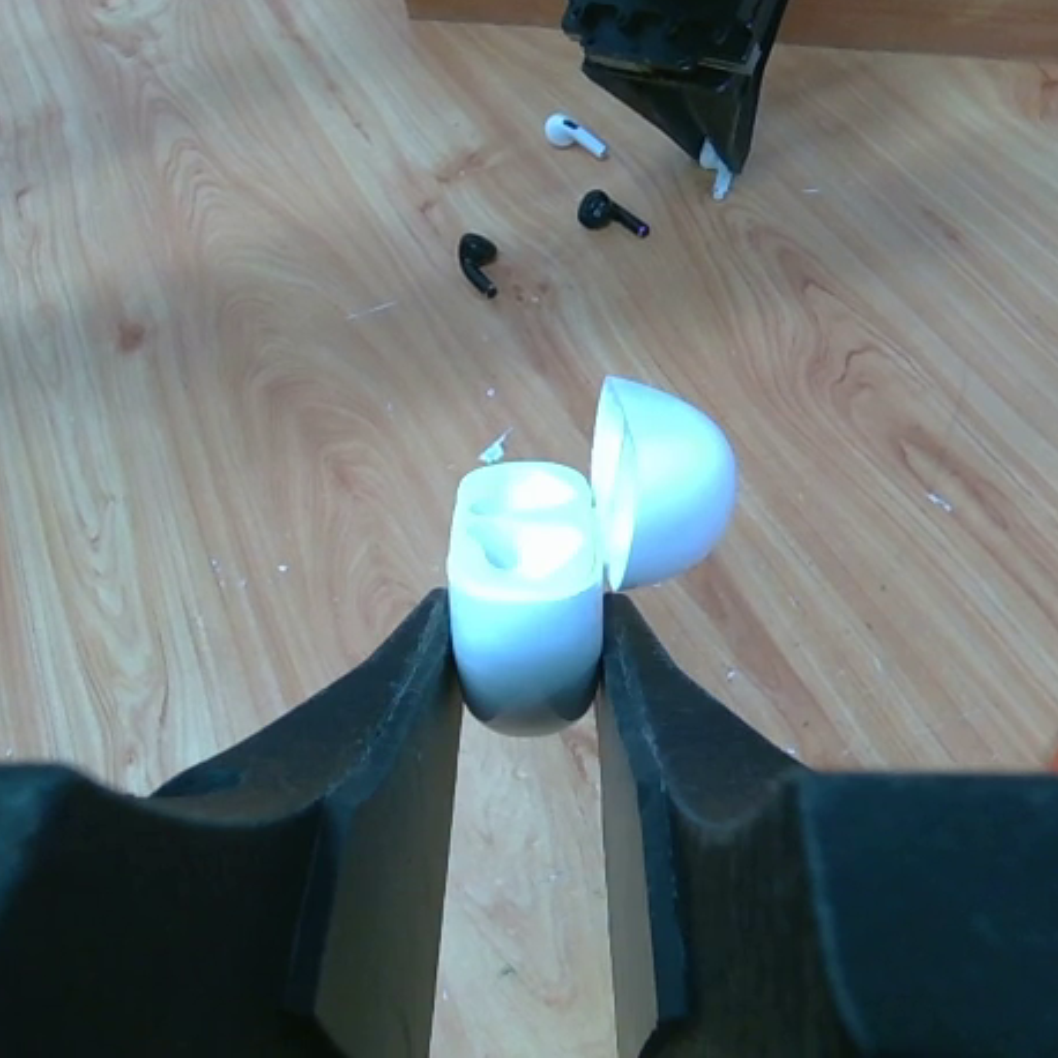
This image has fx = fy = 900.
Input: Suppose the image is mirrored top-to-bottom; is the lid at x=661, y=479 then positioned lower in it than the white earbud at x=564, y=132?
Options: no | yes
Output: no
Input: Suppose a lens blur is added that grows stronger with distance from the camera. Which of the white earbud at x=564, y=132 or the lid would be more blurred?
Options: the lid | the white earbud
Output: the white earbud
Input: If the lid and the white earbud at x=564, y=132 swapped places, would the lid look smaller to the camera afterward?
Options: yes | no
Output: yes
